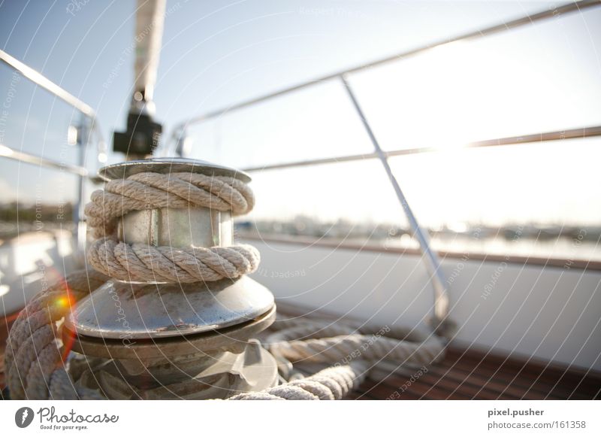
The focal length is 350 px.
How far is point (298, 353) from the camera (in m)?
0.535
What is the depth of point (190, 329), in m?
0.342
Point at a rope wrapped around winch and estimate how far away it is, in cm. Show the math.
Position in the image: (167, 255)
Opposite edges: (89, 225), (257, 250)
Span in the image = sqrt((257 - 89)^2 + (250 - 225)^2) = 170 px
True span ≈ 17.5 cm
Distance = focal length * true span / span in the image = 350 * 17.5 / 170 = 36.0 cm
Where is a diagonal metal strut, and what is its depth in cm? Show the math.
Position in the image: (414, 223)
Opposite edges: (342, 74), (445, 320)
Span in the image = sqrt((445 - 342)^2 + (320 - 74)^2) = 267 px
True span ≈ 48.7 cm
Distance = focal length * true span / span in the image = 350 * 48.7 / 267 = 63.8 cm
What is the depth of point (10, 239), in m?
0.672
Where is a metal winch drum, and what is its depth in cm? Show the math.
Position in the image: (173, 314)
Opposite edges: (168, 397), (182, 160)
Span in the image = sqrt((182 - 168)^2 + (397 - 160)^2) = 237 px
True span ≈ 24.9 cm
Distance = focal length * true span / span in the image = 350 * 24.9 / 237 = 36.8 cm
